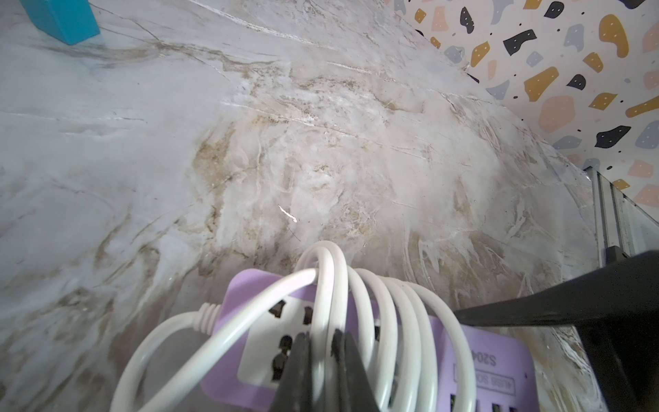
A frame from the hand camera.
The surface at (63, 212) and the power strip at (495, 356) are 9.2 in apart.
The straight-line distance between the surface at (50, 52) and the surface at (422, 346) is 11.3 in.
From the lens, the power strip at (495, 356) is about 4.4 in away.
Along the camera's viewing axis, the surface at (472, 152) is 12.2 in out.
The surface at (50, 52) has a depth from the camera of 6.3 in.
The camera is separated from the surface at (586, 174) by 17.0 in.
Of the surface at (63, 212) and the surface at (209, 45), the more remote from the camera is the surface at (209, 45).
